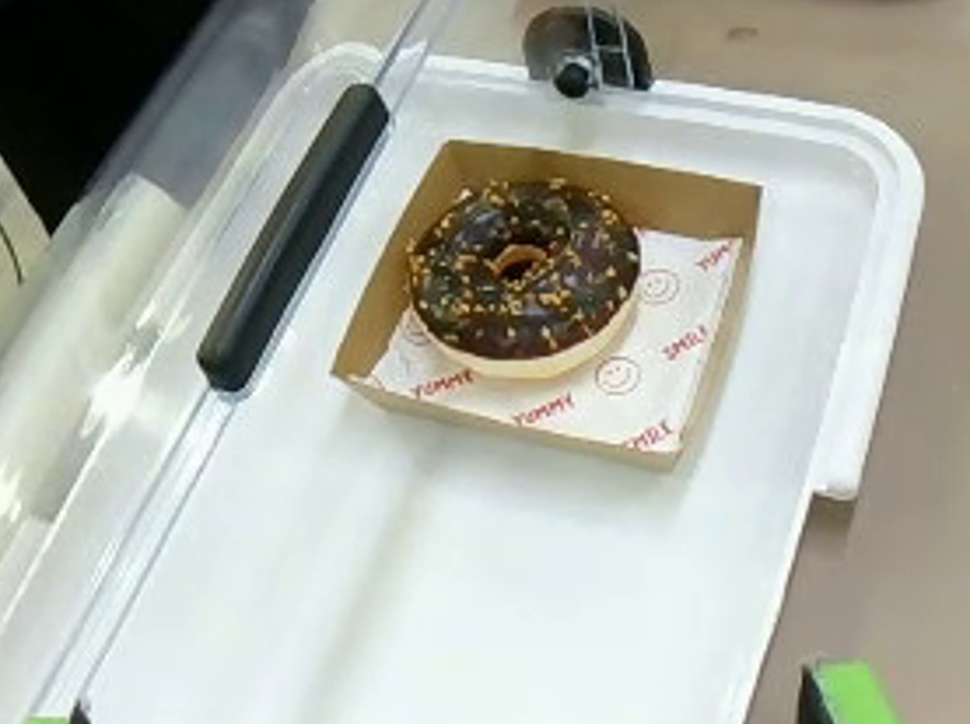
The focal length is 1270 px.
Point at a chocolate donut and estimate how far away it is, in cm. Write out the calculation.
Position in the image: (527, 278)
Edge pixels: (413, 285), (640, 272)
Apparent size = sqrt((640 - 413)^2 + (285 - 272)^2) = 227 px
Physical size: about 9.0 cm
Distance = focal length * physical size / apparent size = 1270 * 9.0 / 227 = 50.4 cm
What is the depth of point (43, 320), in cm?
35.6
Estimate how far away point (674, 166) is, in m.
0.533
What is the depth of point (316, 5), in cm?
39.8
